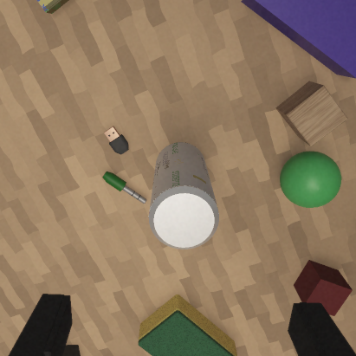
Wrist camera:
Operator: Depth to the ball located at column 310, row 179, please. Report lengths in cm. Leave out the unit.
Robot: 35.2
Operator: Is the block located at column 326, row 18 nearer the camera than pixel column 59, row 226, or is it the reverse?
Robot: block located at column 326, row 18
Operator: Find the depth of pixel column 227, row 199. Report lengths in cm. Leave out the unit.
Robot: 41.6
Operator: Estimate the distance between the camera and the plug located at column 117, row 140. Report lengths in cm. Leave out the unit.
Robot: 38.2
Operator: Give me the depth of the cube located at column 312, row 113. Report lengths in cm. Leave out the unit.
Robot: 34.5
